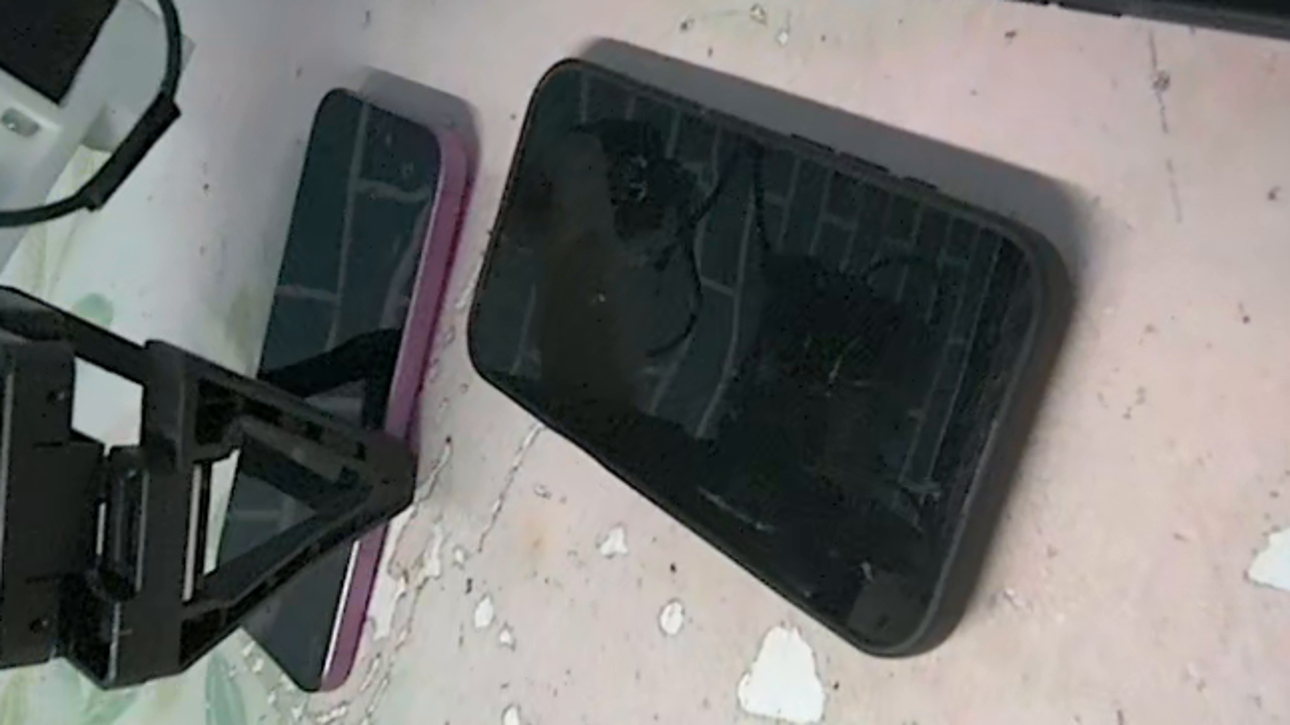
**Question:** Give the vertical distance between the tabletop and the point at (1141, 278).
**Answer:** 0.0 inches

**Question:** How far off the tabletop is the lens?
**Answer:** 8.1 inches

